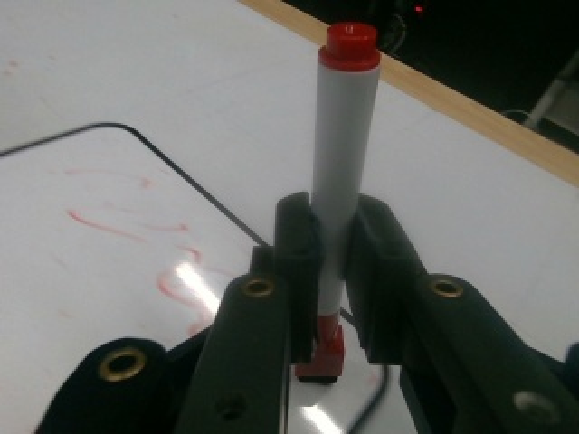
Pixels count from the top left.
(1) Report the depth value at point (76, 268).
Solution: 16.1 centimetres.
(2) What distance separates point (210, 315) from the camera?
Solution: 15.7 centimetres.
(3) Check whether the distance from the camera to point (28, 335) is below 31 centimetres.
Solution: Yes.
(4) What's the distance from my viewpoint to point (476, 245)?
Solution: 21.6 centimetres.
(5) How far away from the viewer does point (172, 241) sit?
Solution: 17.8 centimetres.
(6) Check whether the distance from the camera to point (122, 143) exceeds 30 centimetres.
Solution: No.
